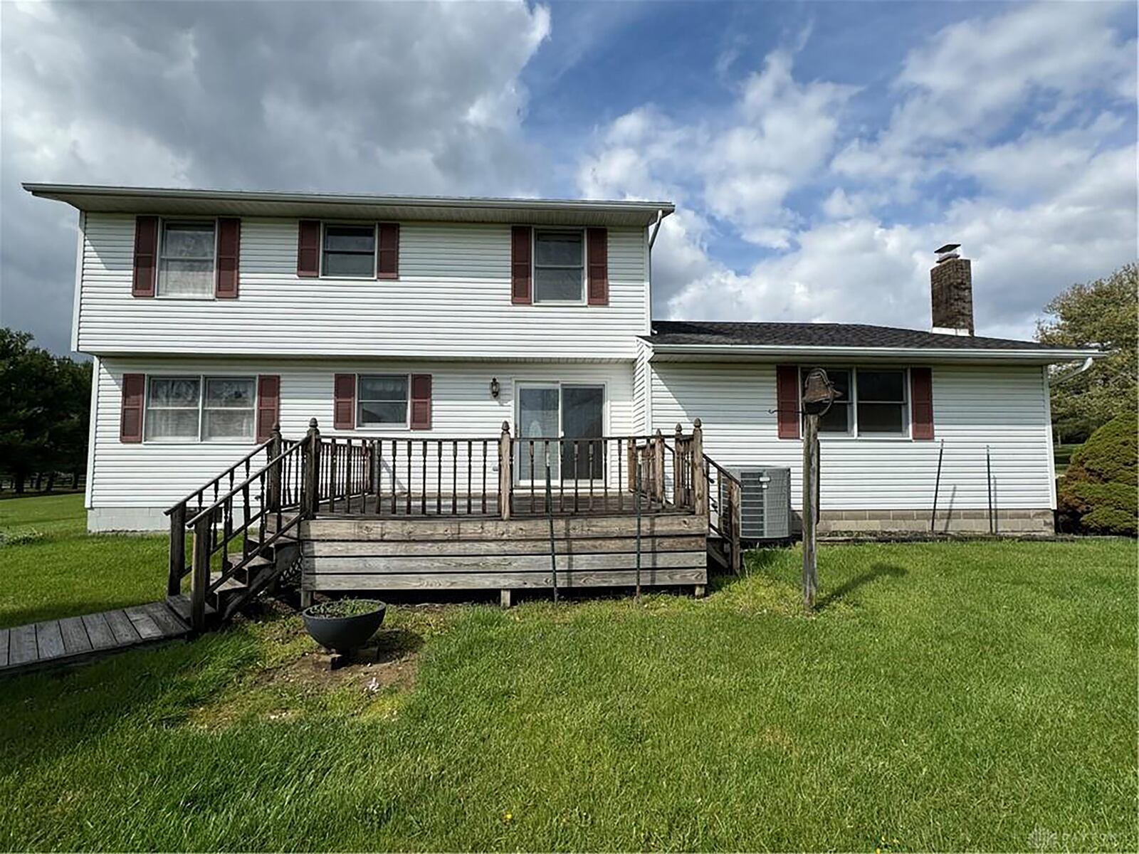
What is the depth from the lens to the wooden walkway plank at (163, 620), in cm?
469.1
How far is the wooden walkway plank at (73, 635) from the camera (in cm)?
436.3
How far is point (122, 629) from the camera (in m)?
4.543
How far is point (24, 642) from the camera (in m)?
4.168
